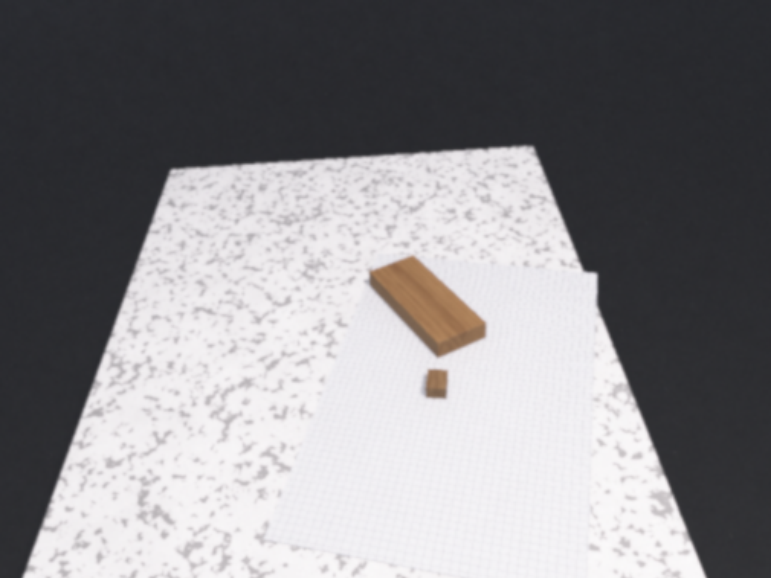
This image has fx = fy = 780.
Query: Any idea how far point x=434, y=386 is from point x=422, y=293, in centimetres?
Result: 15cm
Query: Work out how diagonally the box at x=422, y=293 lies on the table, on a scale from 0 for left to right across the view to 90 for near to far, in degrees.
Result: 60°
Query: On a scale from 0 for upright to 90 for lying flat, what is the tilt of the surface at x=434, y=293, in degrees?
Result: 90°
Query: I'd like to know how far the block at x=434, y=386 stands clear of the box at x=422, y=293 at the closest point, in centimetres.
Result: 3cm
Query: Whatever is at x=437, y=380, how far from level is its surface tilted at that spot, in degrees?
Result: 1°
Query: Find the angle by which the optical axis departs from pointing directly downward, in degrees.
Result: 52°
